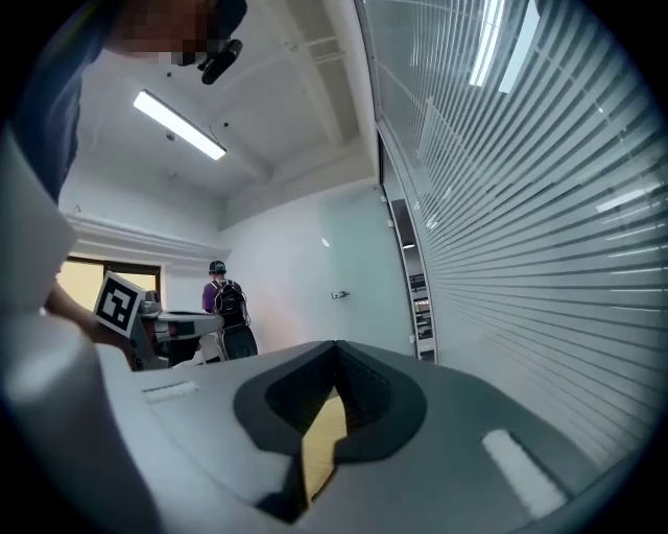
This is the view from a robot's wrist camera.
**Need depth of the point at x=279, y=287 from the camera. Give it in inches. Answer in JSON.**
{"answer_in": 82.9}

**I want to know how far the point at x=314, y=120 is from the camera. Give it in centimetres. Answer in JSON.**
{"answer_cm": 167.7}

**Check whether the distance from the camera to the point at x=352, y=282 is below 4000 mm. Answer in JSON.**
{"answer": true}

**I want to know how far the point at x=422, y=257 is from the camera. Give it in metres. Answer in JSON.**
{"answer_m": 0.871}

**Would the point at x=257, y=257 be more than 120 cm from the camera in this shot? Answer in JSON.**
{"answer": true}

